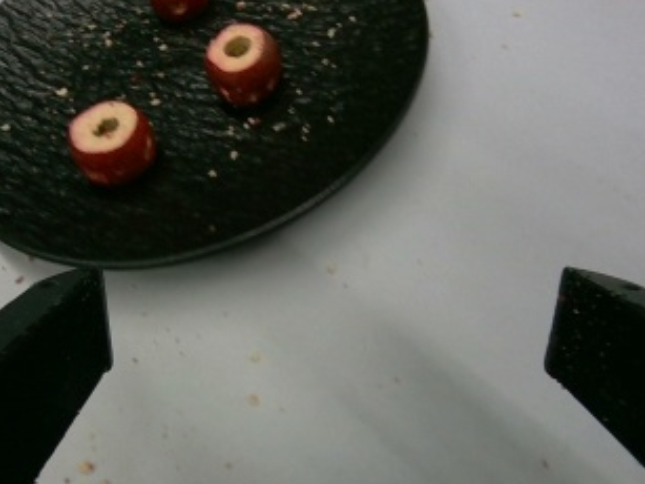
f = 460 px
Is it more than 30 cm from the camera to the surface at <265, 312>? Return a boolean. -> false
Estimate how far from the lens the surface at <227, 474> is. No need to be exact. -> Approximately 13 cm.
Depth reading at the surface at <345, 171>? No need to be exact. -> The surface at <345, 171> sits about 15 cm away.
